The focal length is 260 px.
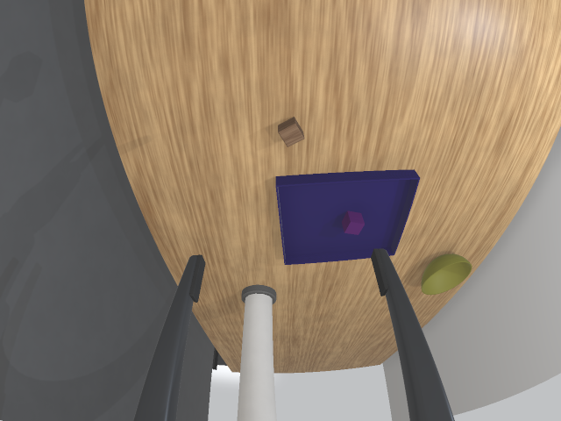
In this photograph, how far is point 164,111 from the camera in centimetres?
33.3

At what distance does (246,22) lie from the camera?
0.849ft

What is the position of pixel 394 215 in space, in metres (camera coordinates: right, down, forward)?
(0.218, 0.009, 0.473)

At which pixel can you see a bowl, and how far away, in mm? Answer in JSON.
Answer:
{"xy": [446, 274], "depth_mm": 607}

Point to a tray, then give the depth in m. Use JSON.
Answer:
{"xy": [330, 204], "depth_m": 0.453}

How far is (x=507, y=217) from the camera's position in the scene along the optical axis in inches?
19.40

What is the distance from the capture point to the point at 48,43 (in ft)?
0.824

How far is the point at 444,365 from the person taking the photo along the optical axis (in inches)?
29.18

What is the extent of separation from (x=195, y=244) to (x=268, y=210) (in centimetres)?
18.0

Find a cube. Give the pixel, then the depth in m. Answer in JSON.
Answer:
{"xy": [290, 132], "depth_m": 0.335}

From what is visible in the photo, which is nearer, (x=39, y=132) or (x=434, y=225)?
(x=39, y=132)

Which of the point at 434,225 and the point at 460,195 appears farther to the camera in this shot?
the point at 434,225

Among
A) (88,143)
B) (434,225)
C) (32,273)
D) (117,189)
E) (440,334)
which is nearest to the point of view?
(32,273)

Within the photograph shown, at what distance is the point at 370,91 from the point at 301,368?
53.63 inches

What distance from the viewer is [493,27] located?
22.7 cm

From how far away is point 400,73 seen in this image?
299mm

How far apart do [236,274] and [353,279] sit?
0.288 meters

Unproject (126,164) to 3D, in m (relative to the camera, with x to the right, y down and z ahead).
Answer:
(-0.261, -0.078, 0.388)

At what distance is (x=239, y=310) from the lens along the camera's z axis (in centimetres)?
72.3

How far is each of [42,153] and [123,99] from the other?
0.572 feet

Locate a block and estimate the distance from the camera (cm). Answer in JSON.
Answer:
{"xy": [352, 223], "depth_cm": 44.4}
